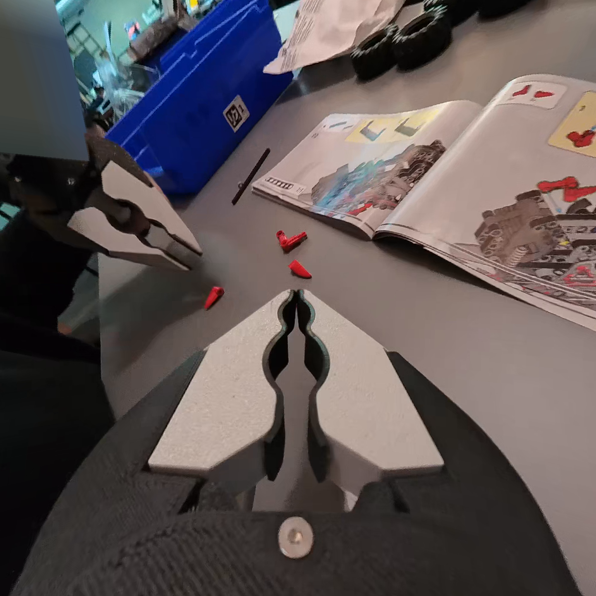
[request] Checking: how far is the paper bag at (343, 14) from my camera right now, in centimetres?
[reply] Close to 43.7 centimetres.
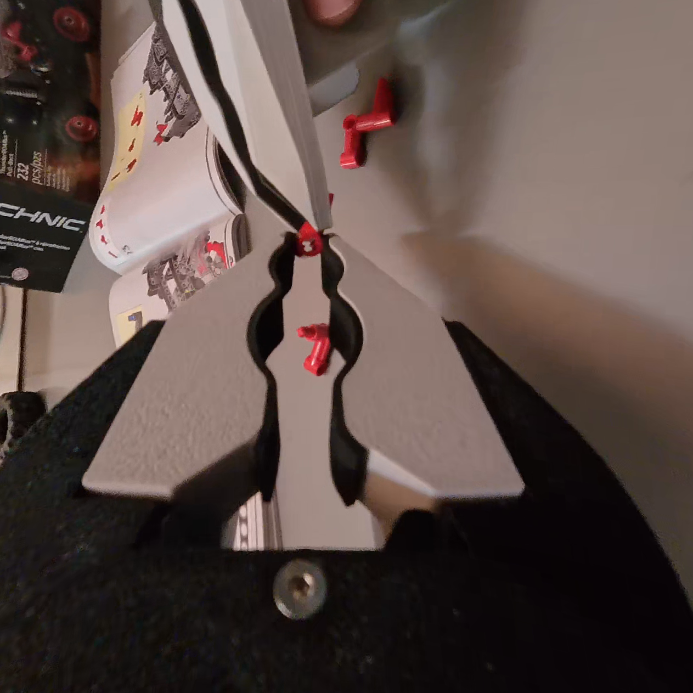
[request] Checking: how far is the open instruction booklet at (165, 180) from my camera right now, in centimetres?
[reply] Close to 24.7 centimetres.
